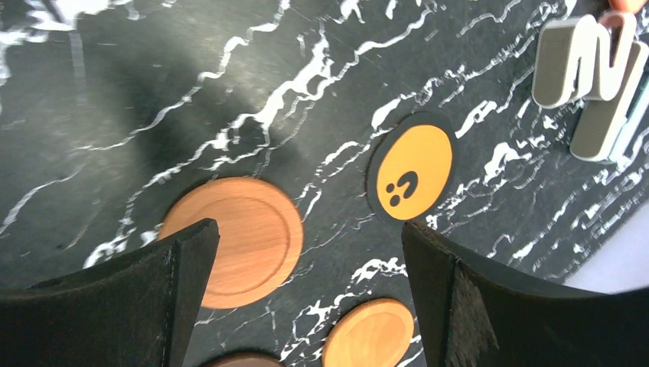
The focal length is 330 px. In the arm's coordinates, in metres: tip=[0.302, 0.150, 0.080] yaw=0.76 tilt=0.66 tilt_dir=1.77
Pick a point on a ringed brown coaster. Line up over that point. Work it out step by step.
Ringed brown coaster: pixel (253, 212)
Going straight down, the gripper lands at: (271, 185)
Gap right in the image ≈ -0.012 m
Gap up in the image ≈ -0.017 m
Image right, in the arm's axes = (cos(yaw), sin(yaw)) = (cos(0.76), sin(0.76)) = (0.725, 0.689)
Image up, in the arm's axes = (-sin(yaw), cos(yaw)) = (-0.689, 0.725)
Move = gap right · image right + gap up · image up = -0.012 · (0.725, 0.689) + (-0.017) · (-0.689, 0.725) = (0.003, -0.021) m
Goal = tip + move = (0.302, 0.150) + (0.003, -0.021) = (0.305, 0.129) m
Distance to move = √(0.003² + (-0.021)²) = 0.021 m
Lined up already (within 0.02 m)? 0.021 ≥ 0.02, so no
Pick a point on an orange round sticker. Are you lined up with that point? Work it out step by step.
Orange round sticker: pixel (411, 164)
Going straight down, the gripper lands at: (271, 185)
Gap right in the image ≈ 0.109 m
Gap up in the image ≈ 0.000 m
Image right, in the arm's axes = (cos(yaw), sin(yaw)) = (cos(0.76), sin(0.76)) = (0.725, 0.689)
Image up, in the arm's axes = (-sin(yaw), cos(yaw)) = (-0.689, 0.725)
Move = gap right · image right + gap up · image up = 0.109 · (0.725, 0.689) + 0.000 · (-0.689, 0.725) = (0.079, 0.075) m
Goal = tip + move = (0.302, 0.150) + (0.079, 0.075) = (0.381, 0.225) m
Distance to move = √(0.079² + 0.075²) = 0.109 m
Lined up (within 0.02 m)? 0.109 ≥ 0.02, so no
